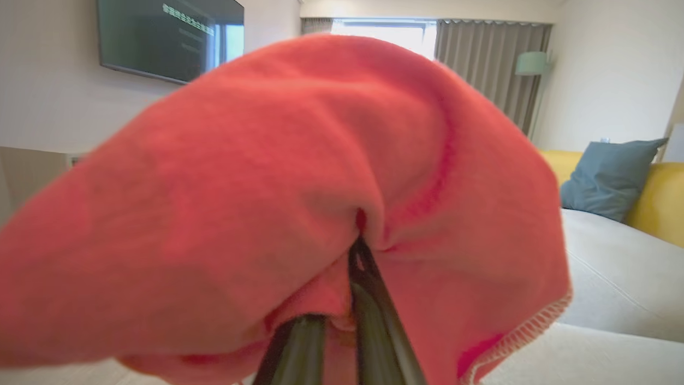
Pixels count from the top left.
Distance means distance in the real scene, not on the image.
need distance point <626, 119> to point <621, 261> 1.725 metres
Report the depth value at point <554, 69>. 2.848 metres
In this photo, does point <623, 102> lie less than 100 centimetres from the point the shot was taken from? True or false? False
